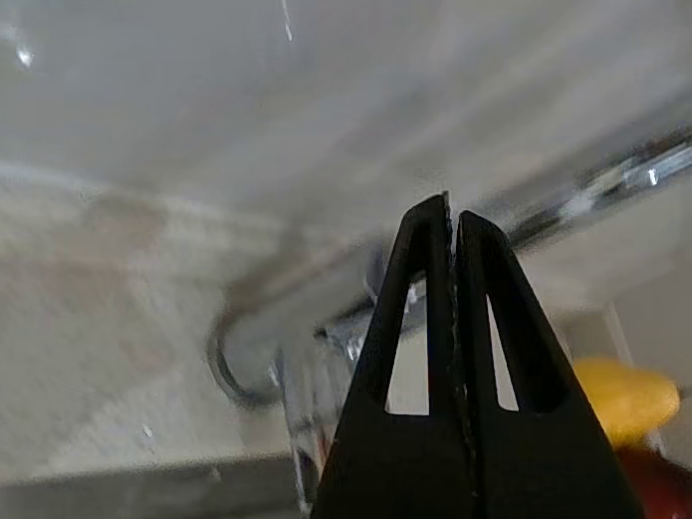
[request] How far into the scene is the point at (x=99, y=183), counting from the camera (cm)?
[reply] 29.4
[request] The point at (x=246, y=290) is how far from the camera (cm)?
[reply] 37.4
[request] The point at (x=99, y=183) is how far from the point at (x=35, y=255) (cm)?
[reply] 4.4
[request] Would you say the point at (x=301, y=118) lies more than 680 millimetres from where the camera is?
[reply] Nope
